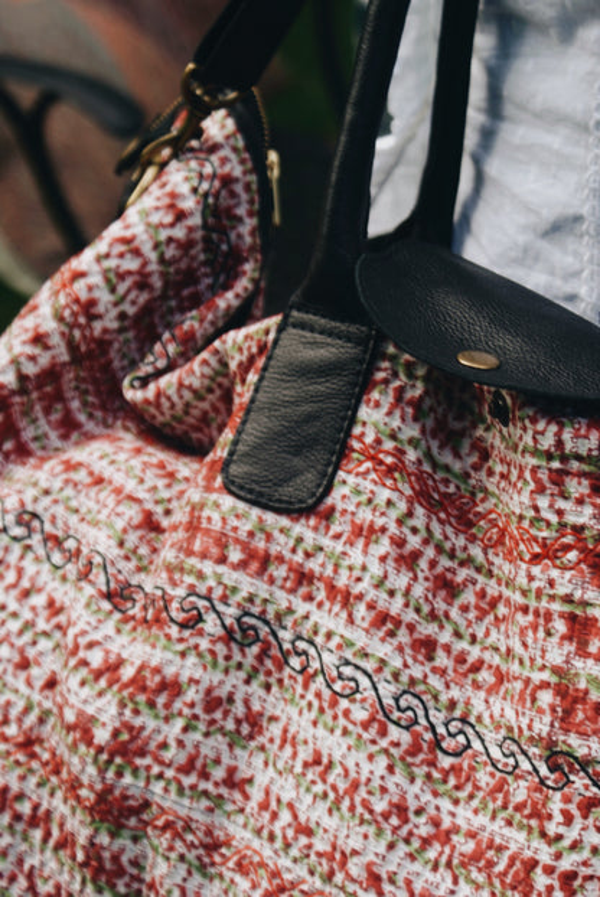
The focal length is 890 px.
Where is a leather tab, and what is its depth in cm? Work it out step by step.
Position in the image: (300, 413)
Endpoints: (261, 506), (336, 320)
Size in the image = sqrt((336 - 261)^2 + (506 - 320)^2) = 201 px
True size: about 6.4 cm
Depth = focal length * true size / size in the image = 890 * 6.4 / 201 = 28.3 cm
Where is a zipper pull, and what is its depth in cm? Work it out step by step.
Position in the image: (274, 183)
Endpoints: (273, 149), (277, 227)
Size in the image = sqrt((277 - 273)^2 + (227 - 149)^2) = 78 px
True size: about 3.1 cm
Depth = focal length * true size / size in the image = 890 * 3.1 / 78 = 35.4 cm
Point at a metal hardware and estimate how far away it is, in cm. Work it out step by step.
Position in the image: (183, 129)
Endpoints: (126, 206), (209, 88)
Size in the image = sqrt((209 - 126)^2 + (206 - 88)^2) = 144 px
True size: about 5.3 cm
Depth = focal length * true size / size in the image = 890 * 5.3 / 144 = 32.8 cm
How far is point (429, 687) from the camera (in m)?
0.275
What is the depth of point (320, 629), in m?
0.277
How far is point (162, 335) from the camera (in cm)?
34.0
